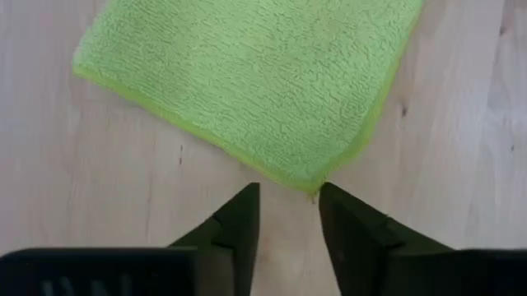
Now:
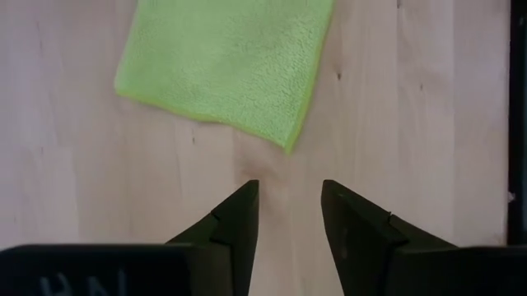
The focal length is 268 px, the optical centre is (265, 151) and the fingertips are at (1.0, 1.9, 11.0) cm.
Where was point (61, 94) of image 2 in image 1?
out of view
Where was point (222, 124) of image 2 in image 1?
[226, 149]
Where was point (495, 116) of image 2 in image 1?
out of view
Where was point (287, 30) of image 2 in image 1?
[352, 30]
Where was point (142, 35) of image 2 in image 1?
out of view
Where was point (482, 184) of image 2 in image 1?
out of view
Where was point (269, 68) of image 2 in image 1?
[315, 80]
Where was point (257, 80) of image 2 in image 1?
[293, 94]
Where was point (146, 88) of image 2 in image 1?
[126, 73]
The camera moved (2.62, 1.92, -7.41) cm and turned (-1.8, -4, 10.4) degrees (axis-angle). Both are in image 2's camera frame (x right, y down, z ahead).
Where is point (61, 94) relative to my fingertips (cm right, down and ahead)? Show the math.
Same point in image 1: out of view, so can't triangulate
Depth by eye ≈ 22.6 cm
Right of the camera ≈ -17.5 cm
Down from the camera ≈ -4.8 cm
From the fingertips = (right, down, depth) − fingertips = (-17.5, -4.8, 22.6) − (1.0, 1.9, 11.0) = (-18.5, -6.7, 11.6) cm
Between the fingers? no
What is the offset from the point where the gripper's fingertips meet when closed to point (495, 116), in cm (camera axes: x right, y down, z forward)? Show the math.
Same point in image 1: out of view, so can't triangulate
Depth by eye ≈ 22.1 cm
Right of the camera ≈ 19.2 cm
Down from the camera ≈ -2.9 cm
From the fingertips = (right, down, depth) − fingertips = (19.2, -2.9, 22.1) − (1.0, 1.9, 11.0) = (18.2, -4.8, 11.1) cm
Between the fingers? no
